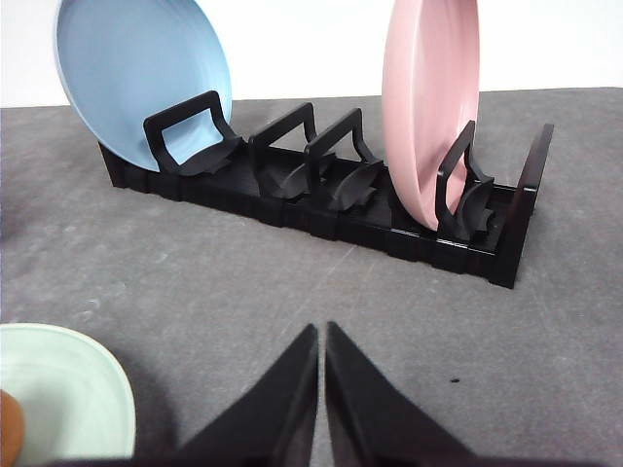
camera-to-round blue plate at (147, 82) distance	0.456 m.
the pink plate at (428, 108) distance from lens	0.364 m.
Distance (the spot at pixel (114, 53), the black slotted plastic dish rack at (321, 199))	0.252 m.
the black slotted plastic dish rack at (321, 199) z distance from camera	0.368 m.
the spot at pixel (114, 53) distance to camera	0.425 m.
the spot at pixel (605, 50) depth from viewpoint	0.647 m.
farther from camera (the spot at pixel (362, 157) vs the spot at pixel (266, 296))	The spot at pixel (362, 157).
